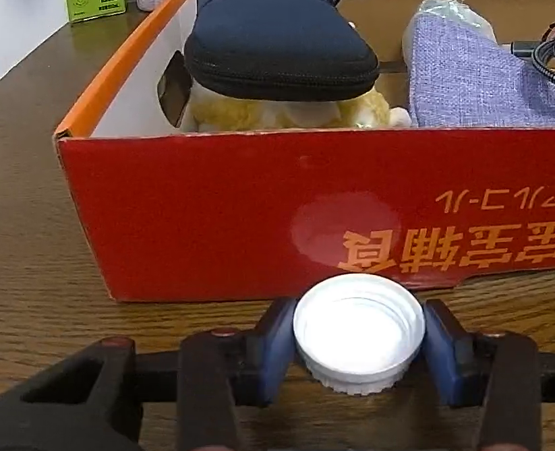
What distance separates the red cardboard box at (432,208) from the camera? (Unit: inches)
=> 6.2
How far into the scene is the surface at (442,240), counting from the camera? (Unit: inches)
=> 6.5
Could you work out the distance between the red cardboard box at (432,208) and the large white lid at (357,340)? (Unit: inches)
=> 1.9
